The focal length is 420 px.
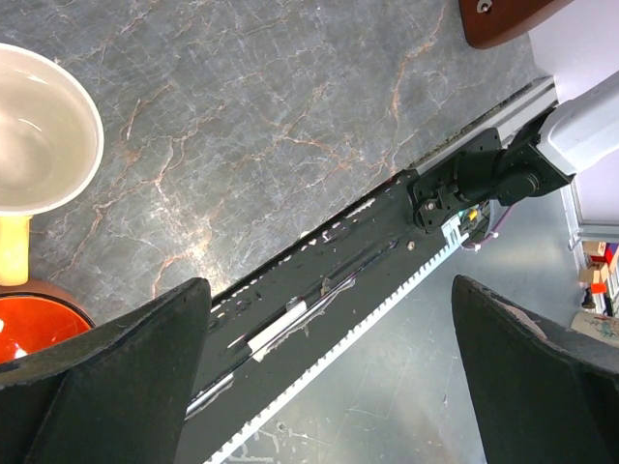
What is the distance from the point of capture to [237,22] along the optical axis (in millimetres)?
372

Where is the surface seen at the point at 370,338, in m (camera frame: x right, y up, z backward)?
(0.071, -0.122, -0.474)

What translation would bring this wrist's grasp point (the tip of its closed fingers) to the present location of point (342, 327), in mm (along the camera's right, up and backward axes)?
(29, -83, -300)

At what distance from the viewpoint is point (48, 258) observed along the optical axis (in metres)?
0.303

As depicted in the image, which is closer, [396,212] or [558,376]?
[558,376]

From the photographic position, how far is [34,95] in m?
0.245

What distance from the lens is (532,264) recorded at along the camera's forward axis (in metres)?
0.669

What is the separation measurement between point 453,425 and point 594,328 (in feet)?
1.218

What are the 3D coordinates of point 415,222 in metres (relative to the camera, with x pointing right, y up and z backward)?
(0.129, 0.011, -0.502)

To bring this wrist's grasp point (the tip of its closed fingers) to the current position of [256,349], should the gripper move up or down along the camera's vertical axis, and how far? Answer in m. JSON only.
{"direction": "down", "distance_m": 0.091}

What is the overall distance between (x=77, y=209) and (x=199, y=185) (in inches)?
3.64

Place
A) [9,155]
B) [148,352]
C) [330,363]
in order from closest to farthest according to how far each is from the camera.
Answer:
[148,352], [9,155], [330,363]

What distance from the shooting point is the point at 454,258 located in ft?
1.812

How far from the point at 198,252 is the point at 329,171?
157 millimetres

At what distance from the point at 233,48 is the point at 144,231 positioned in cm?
17.6

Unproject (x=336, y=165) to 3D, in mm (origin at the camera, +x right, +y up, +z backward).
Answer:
(28, 70, -439)

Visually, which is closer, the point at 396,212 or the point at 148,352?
the point at 148,352

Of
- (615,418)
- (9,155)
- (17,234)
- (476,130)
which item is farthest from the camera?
(476,130)

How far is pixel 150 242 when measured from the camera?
34.1 cm

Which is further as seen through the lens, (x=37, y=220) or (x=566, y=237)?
(x=566, y=237)

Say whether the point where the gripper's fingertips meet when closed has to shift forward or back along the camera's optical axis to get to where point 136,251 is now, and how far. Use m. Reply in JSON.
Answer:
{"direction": "forward", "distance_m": 0.186}

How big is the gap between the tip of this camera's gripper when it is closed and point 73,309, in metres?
0.166

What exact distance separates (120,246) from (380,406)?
0.339 meters

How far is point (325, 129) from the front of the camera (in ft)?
1.409

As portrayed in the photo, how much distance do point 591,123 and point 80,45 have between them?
42.2 cm

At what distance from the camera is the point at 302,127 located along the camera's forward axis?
1.356 feet

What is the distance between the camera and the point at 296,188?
1.355 feet
